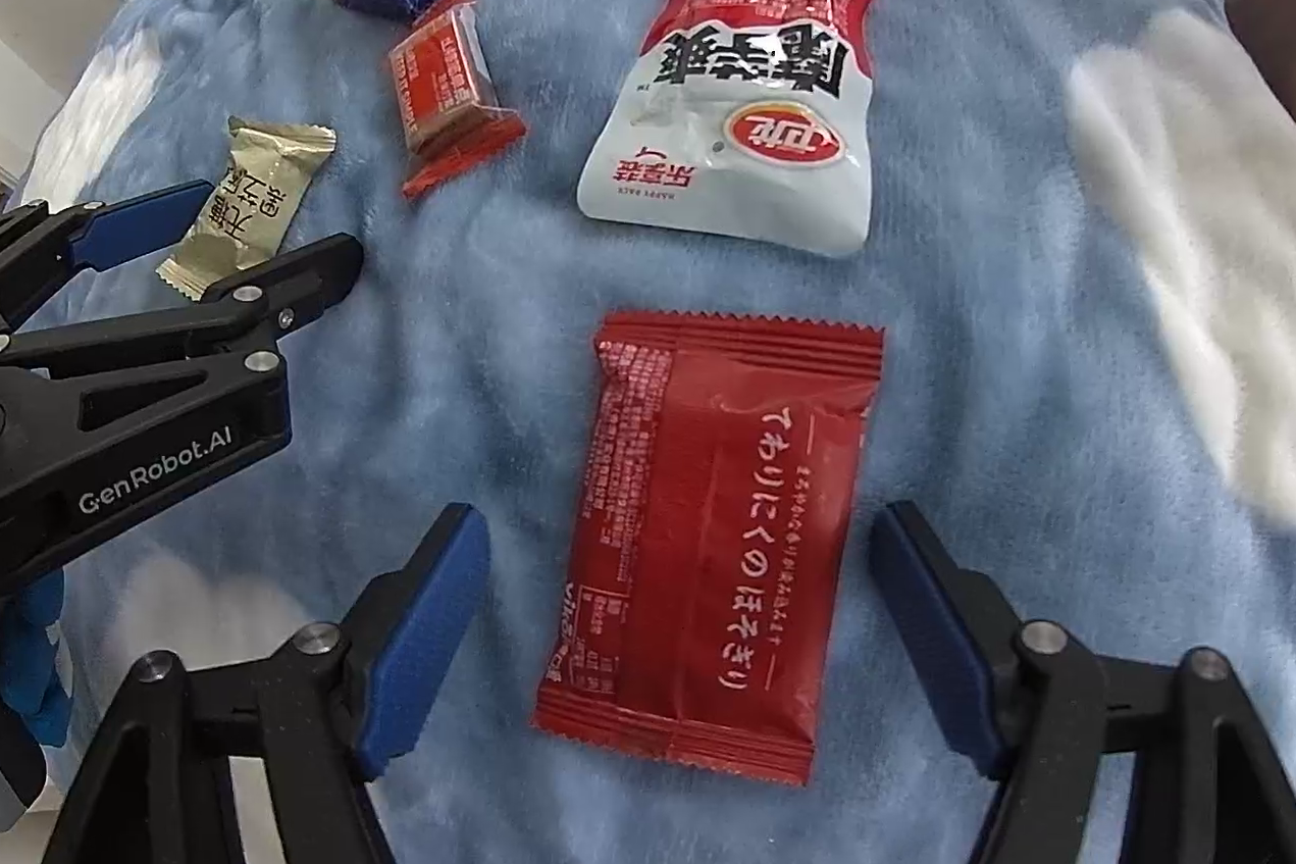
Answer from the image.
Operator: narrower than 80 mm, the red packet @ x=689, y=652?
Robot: yes
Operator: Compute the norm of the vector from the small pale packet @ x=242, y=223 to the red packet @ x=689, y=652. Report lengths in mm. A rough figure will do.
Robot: 161 mm
